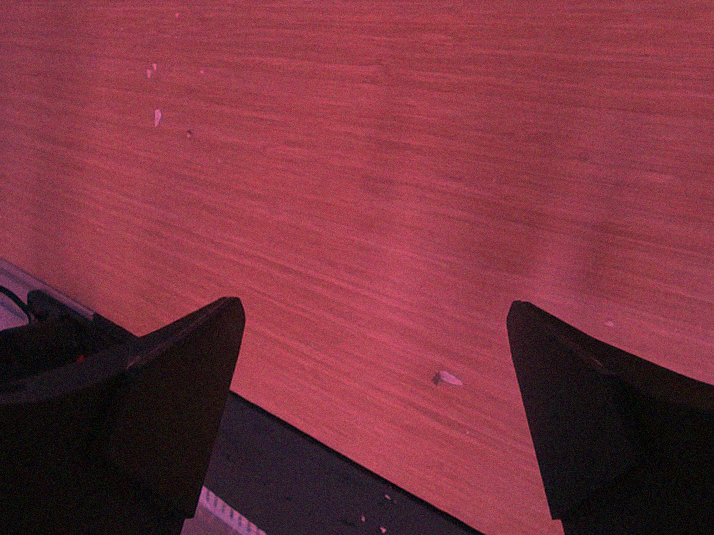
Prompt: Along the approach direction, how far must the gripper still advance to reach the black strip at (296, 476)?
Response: Approx. 0.018 m.

